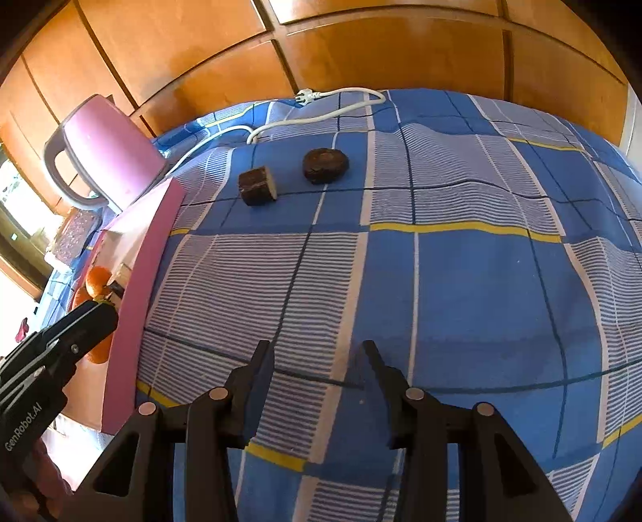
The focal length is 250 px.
Question: What's the 3D distance the blue checked cloth at (462, 261) to the surface at (391, 297) in cm? Return JSON.
Answer: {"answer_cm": 5.2}

Question: What's the 3D distance the surface at (181, 249) to the surface at (280, 132) in cm? Return JSON.
Answer: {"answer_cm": 18.8}

Question: What's the 3D distance the surface at (461, 237) to the surface at (466, 219) in cm? Return JSON.
Answer: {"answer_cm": 1.9}

